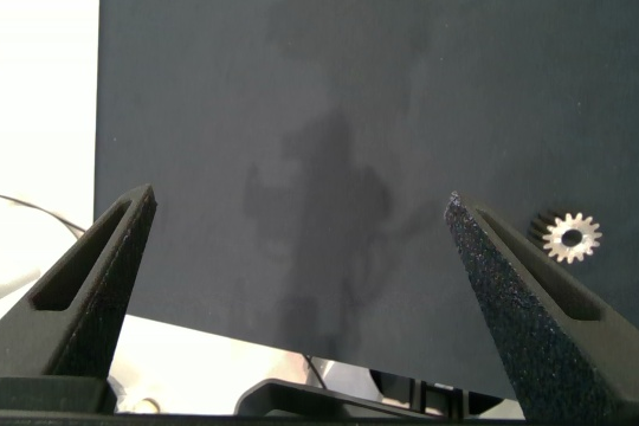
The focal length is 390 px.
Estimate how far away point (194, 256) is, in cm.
39.2
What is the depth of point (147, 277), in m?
0.407
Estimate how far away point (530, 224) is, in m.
0.333
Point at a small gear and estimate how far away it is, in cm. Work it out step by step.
Location: (565, 234)
Edges: (564, 259), (566, 213)
Size in the image = sqrt((566 - 564)^2 + (259 - 213)^2) = 46 px
Physical size ≈ 3.9 cm
Depth = focal length * physical size / size in the image = 390 * 3.9 / 46 = 33.1 cm
